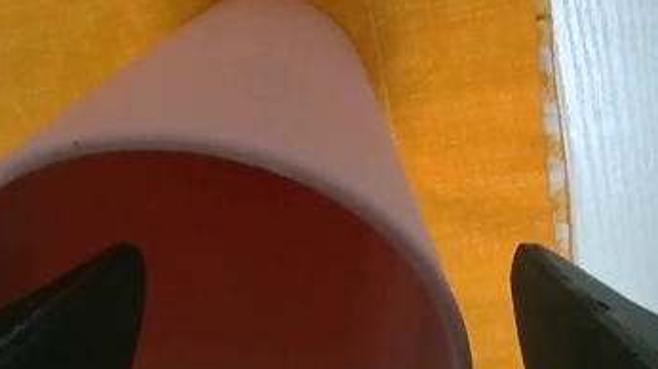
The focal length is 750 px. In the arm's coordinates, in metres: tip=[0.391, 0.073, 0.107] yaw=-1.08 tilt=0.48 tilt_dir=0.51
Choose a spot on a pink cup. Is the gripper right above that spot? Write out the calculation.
Pink cup: at (231, 94)
Going straight down, the gripper lands at: (332, 112)
Offset right in the image: about -0.014 m
Offset up in the image: about 0.042 m
Image right, in the arm's axes = (cos(yaw), sin(yaw)) = (cos(-1.08), sin(-1.08)) = (0.471, -0.882)
Image up, in the arm's axes = (-sin(yaw), cos(yaw)) = (0.882, 0.471)
Move = offset right * image right + offset up * image up = -0.014 * (0.471, -0.882) + 0.042 * (0.882, 0.471) = (0.030, 0.032) m
Target = tip + move = (0.391, 0.073) + (0.030, 0.032) = (0.421, 0.105) m
Length of the move = sqrt(0.030^2 + 0.032^2) = 0.044 m
Lined up (within 0.02 m)? 0.044 >= 0.02, so no
